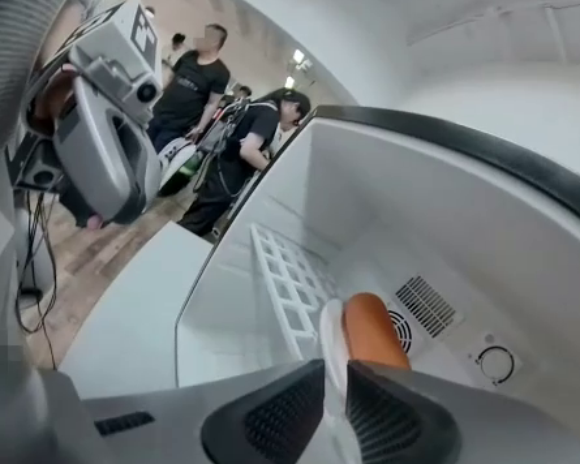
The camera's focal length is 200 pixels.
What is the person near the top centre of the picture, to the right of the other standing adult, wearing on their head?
That person is wearing a dark cap.
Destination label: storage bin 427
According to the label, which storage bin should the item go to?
The item should go to storage bin 427.
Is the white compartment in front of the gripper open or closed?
The white compartment is open, so its inside can be seen.
The point at x=331, y=327 is how far from the camera, in centimetres?
around 16.1 cm
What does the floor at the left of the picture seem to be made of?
Wood or wood-look planks
